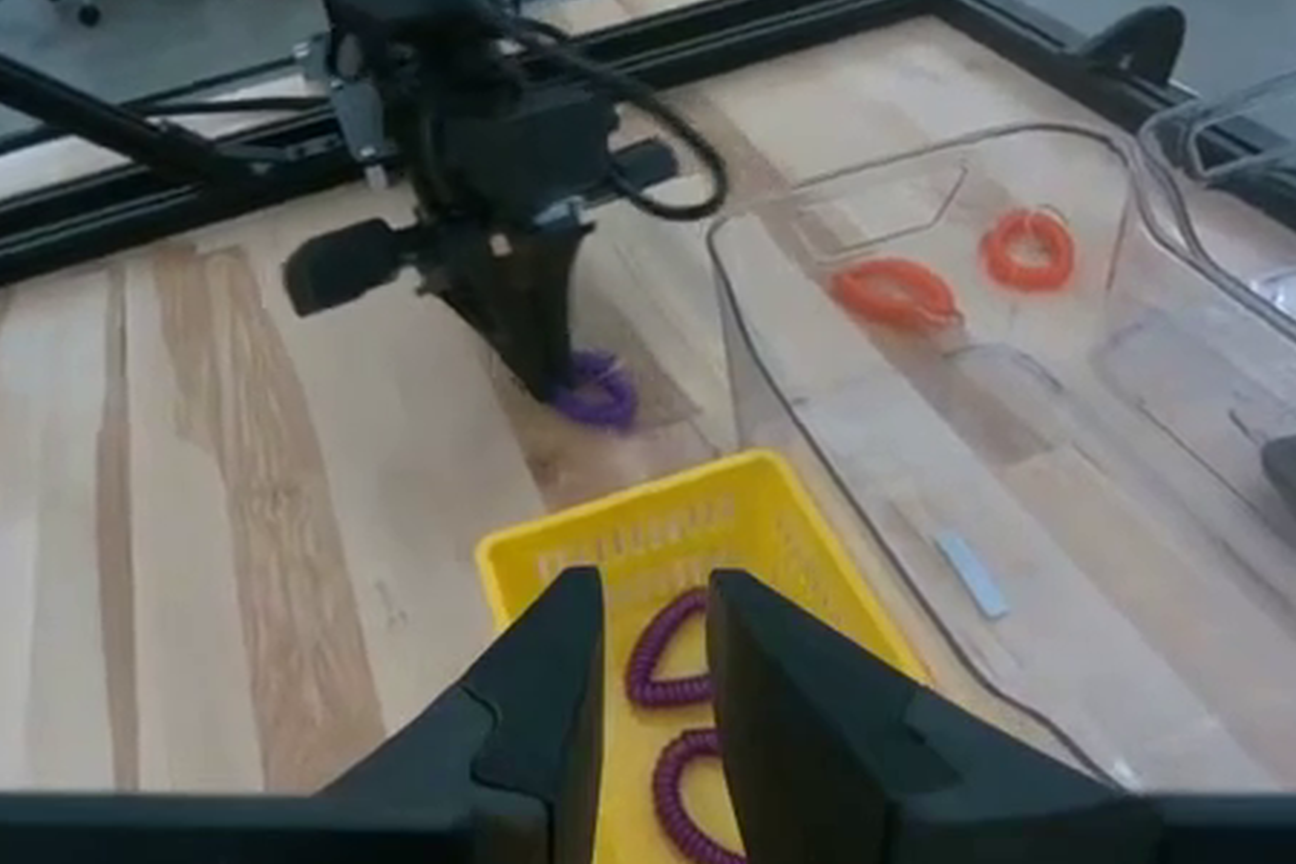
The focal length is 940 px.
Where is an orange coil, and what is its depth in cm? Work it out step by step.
Pixel: (1026, 275)
Edge pixels: (980, 249), (1072, 249)
Size in pixels = 1072 - 980 = 92 px
True size ≈ 4.4 cm
Distance from the camera = focal length · true size / size in pixels = 940 · 4.4 / 92 = 45.0 cm
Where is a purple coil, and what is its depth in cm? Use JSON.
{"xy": [672, 764], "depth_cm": 30.9}
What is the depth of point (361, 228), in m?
0.395
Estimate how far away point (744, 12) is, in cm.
66.9
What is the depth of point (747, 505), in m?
0.338
